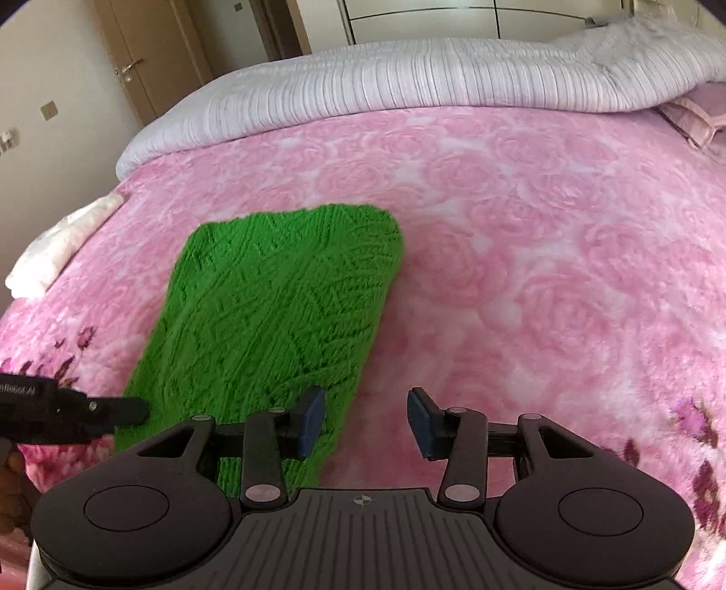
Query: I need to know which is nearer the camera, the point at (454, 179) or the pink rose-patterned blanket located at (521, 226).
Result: the pink rose-patterned blanket located at (521, 226)
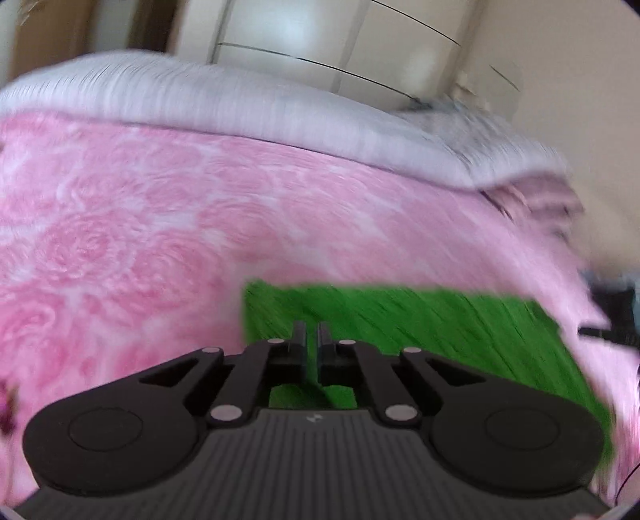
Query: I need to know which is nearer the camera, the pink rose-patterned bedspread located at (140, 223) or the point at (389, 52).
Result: the pink rose-patterned bedspread located at (140, 223)
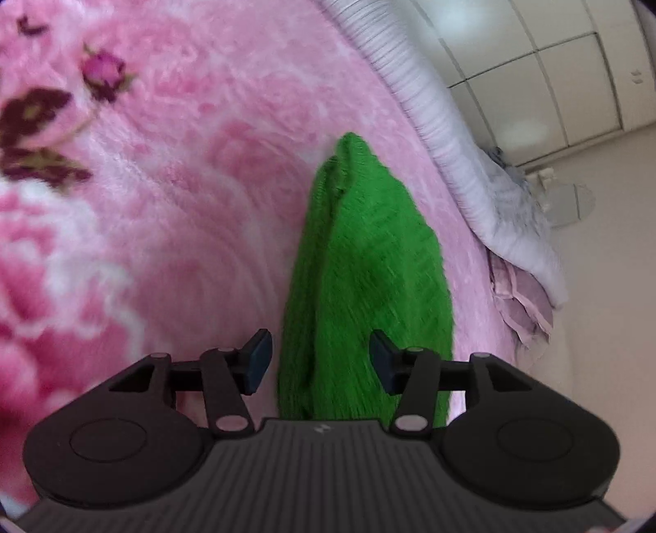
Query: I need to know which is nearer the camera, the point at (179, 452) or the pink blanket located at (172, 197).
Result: the point at (179, 452)
